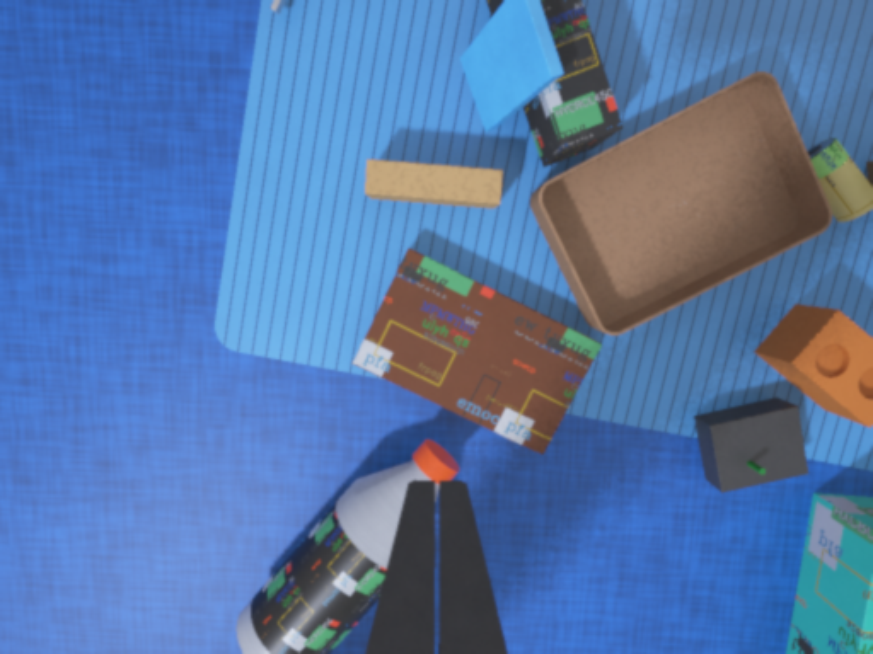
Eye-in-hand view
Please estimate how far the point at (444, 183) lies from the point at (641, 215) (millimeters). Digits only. 141
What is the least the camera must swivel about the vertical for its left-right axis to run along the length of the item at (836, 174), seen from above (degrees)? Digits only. 49
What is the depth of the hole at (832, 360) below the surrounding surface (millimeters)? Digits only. 6
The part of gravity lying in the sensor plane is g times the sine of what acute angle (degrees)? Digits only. 7
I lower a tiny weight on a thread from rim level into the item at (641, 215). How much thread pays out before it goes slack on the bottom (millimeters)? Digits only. 30
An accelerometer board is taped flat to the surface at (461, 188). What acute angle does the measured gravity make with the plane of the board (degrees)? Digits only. 90
